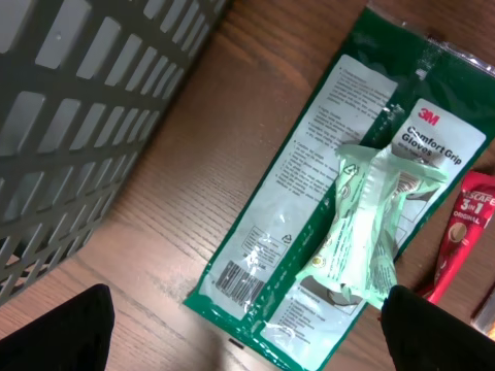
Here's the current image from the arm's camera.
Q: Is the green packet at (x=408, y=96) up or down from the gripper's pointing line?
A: Shift up.
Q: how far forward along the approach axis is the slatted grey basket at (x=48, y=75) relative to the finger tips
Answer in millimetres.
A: Something like 49 millimetres.
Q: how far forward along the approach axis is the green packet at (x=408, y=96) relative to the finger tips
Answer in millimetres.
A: Something like 195 millimetres.
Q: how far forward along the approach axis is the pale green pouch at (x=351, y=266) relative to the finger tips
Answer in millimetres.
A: Something like 124 millimetres.
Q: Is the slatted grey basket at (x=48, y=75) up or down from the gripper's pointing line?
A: Move the gripper up.
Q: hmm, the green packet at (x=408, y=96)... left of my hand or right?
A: For the green packet at (x=408, y=96), it's right.
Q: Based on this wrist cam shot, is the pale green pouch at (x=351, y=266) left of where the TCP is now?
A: nope
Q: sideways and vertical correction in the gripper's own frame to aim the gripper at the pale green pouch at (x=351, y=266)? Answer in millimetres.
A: Go 79 millimetres right and 89 millimetres down.
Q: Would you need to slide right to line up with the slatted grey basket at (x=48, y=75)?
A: nope
